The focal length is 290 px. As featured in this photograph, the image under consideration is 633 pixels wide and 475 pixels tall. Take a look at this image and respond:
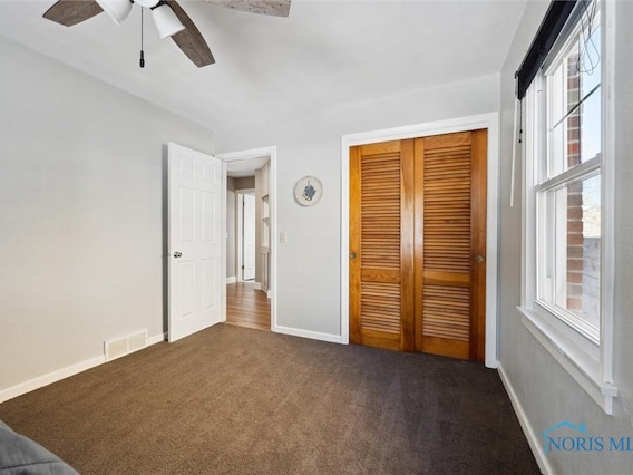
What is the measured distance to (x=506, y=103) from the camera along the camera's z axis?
2324 mm

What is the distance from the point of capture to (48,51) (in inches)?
81.8

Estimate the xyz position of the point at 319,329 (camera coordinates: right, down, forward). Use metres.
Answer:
(0.02, 1.00, 3.15)

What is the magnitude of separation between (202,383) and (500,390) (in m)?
2.19

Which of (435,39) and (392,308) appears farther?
(392,308)

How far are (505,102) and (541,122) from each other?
2.56 ft

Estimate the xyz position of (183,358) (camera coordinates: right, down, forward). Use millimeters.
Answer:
(-1219, 1104, 2595)

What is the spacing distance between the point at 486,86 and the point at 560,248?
5.43 ft

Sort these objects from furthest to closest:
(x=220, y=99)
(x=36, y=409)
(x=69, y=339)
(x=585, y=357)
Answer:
(x=220, y=99), (x=69, y=339), (x=36, y=409), (x=585, y=357)

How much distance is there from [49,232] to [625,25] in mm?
3238

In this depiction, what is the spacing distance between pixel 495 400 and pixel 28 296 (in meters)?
3.35

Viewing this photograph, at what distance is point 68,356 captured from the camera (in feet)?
7.38

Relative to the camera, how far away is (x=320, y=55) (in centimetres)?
220

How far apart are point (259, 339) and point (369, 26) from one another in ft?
9.55

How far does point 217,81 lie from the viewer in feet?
8.38

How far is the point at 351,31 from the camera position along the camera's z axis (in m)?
1.95

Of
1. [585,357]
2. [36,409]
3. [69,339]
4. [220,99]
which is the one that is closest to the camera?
[585,357]

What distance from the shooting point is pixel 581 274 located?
137cm

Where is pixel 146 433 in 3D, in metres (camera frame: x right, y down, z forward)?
(-0.97, 1.11, 1.61)

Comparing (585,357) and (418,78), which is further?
(418,78)

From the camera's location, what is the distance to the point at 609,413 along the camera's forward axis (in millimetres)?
917

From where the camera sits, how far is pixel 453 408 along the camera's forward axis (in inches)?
75.1
